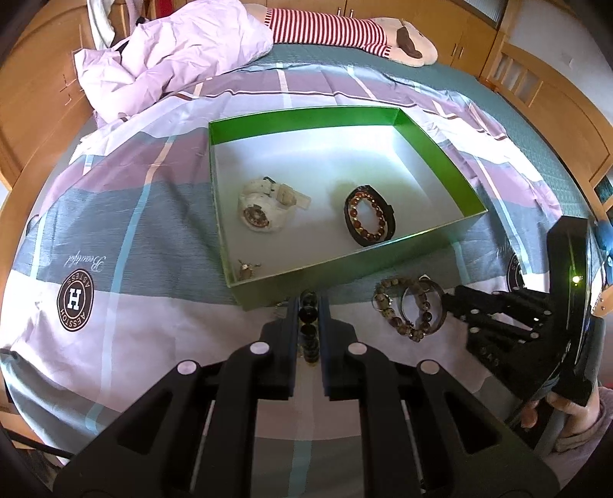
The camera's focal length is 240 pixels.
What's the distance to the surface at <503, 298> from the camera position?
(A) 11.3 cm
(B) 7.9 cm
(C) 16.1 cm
C
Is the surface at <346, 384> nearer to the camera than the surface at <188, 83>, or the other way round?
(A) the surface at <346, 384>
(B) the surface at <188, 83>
A
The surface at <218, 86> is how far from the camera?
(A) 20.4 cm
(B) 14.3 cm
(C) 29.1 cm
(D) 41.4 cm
D
